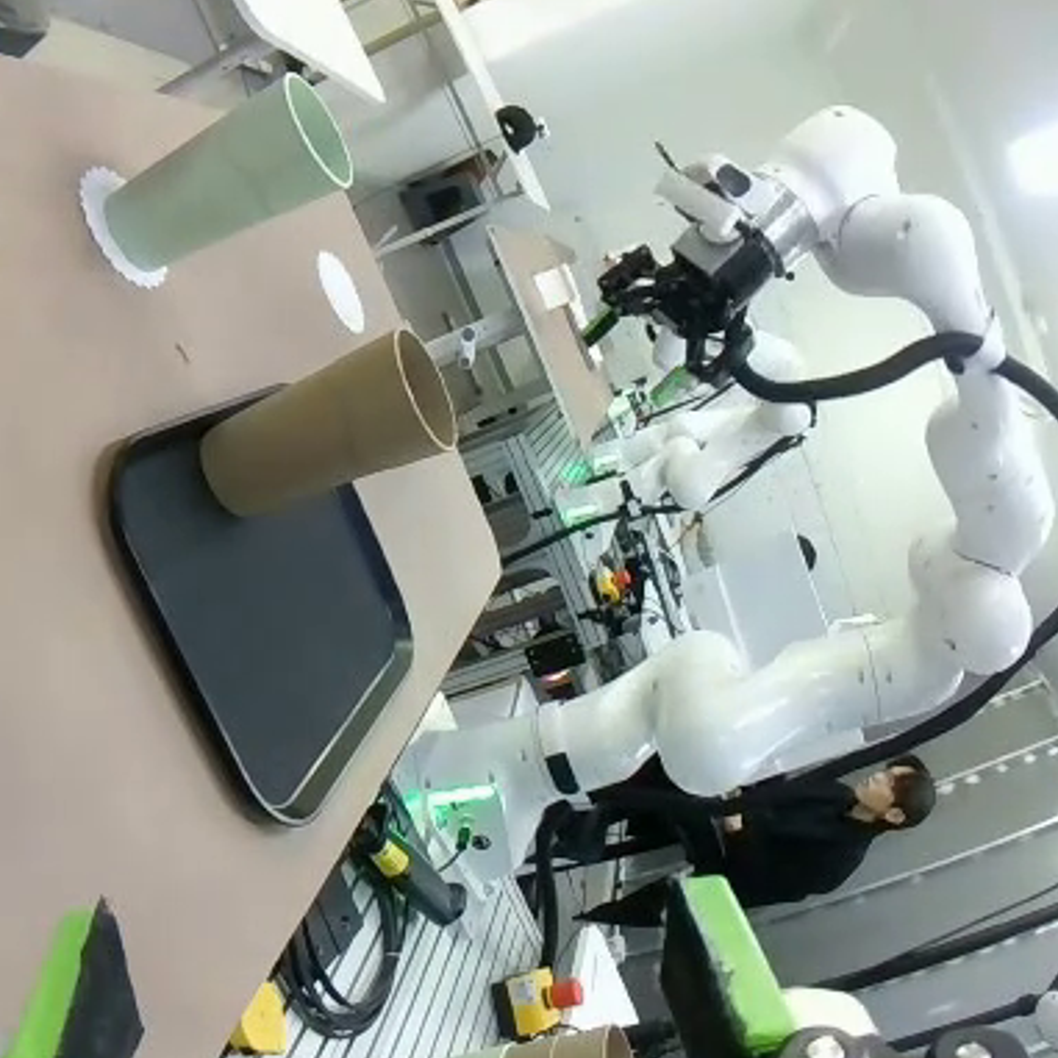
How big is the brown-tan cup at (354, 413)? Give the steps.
True span ~ 16.9 cm
Edges: (202, 467), (443, 382)
Apparent span = sqrt((443 - 202)**2 + (467 - 382)**2) = 256 px
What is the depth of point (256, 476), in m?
0.64
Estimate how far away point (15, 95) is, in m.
0.57
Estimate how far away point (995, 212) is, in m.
3.58
